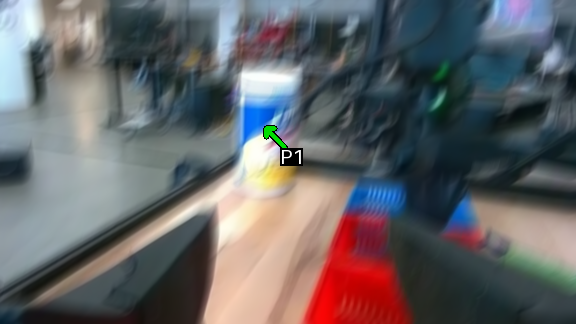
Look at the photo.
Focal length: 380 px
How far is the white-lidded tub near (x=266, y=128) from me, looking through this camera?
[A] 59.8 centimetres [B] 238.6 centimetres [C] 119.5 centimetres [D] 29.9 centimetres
[A] 59.8 centimetres
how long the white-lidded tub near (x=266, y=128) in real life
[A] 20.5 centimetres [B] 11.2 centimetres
[A] 20.5 centimetres
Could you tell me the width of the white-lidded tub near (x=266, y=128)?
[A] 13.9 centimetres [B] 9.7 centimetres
[B] 9.7 centimetres
